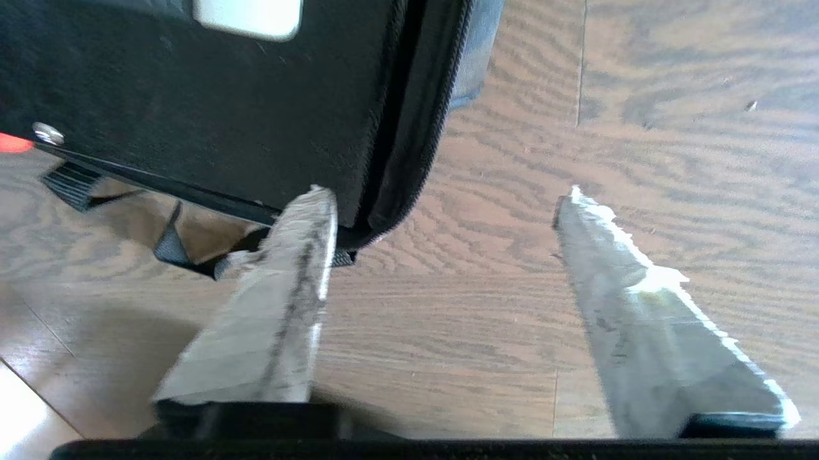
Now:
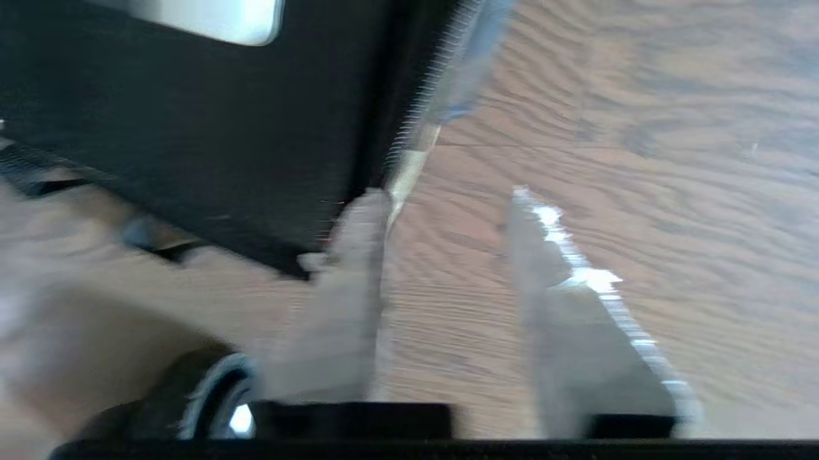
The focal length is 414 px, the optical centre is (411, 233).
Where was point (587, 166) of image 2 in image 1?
[593, 142]
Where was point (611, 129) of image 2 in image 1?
[613, 103]
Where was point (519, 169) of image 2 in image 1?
[529, 151]
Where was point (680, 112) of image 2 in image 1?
[678, 80]
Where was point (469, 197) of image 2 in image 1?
[483, 183]
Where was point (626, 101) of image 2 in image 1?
[625, 75]
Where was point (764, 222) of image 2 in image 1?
[776, 180]
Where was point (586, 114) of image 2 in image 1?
[587, 92]
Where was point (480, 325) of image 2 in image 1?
[505, 312]
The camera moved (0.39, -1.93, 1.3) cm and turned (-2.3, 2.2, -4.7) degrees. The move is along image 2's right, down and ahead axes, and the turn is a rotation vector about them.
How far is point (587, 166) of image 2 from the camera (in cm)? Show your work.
Same point in image 1: (593, 142)
Lens distortion: small
With the camera's turn undone = (593, 142) rotated by (2.3, -2.2, 4.7) degrees = (583, 141)
Parallax in y = 141 − 166 = -25 px
Pixels from centre = 141 − 233 = -92 px
Depth = (focal length × move down − pixels from centre × move ahead) ÷ parallax = (414 × (-1.93) − (-92) × 1.3) ÷ (-25) = (-799.02 − (-119.6)) ÷ (-25) = -679.42 ÷ (-25) = 27.2 cm
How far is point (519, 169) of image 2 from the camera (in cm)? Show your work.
Same point in image 1: (529, 151)
Lens distortion: small
With the camera's turn undone = (529, 151) rotated by (2.3, -2.2, 4.7) degrees = (520, 144)
Parallax in y = 144 − 169 = -25 px
Pixels from centre = 144 − 233 = -89 px
Depth = (focal length × move down − pixels from centre × move ahead) ÷ parallax = (414 × (-1.93) − (-89) × 1.3) ÷ (-25) = (-799.02 − (-115.7)) ÷ (-25) = -683.32 ÷ (-25) = 27.3 cm
